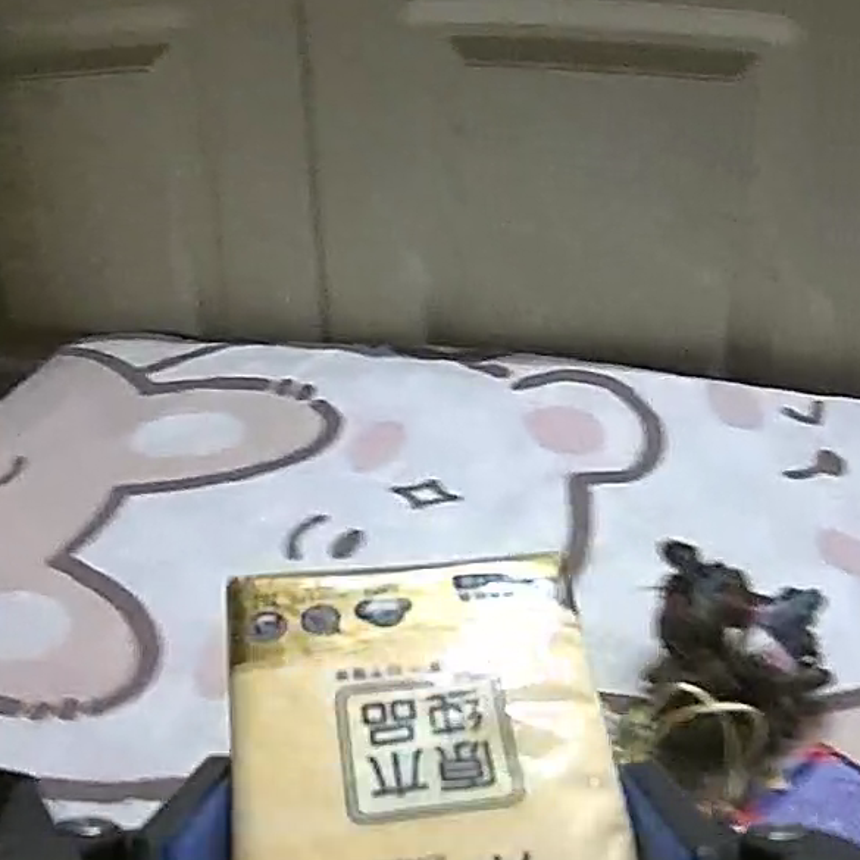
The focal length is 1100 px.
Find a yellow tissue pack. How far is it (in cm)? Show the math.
Position in the image: (430, 823)
Endpoints: (232, 827), (622, 798)
Size in pixels = √((622 − 232)² + (827 − 798)²) = 391 px
Actual size ≈ 4.5 cm
Distance from the camera = focal length × actual size ÷ size in pixels = 1100 × 4.5 ÷ 391 = 12.7 cm
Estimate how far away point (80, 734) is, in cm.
44.3
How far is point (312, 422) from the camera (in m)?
0.629
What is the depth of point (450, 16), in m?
0.571
